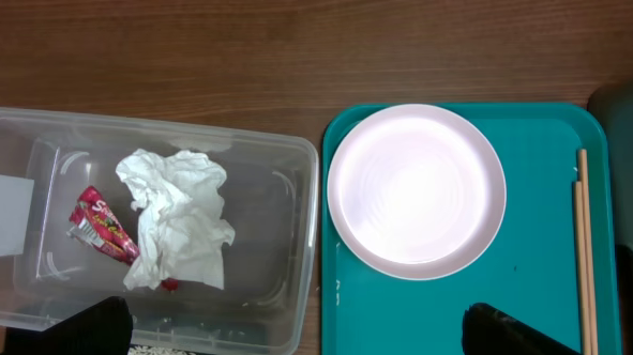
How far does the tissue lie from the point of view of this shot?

32.6 cm

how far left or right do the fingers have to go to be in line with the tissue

11.7 cm to the left

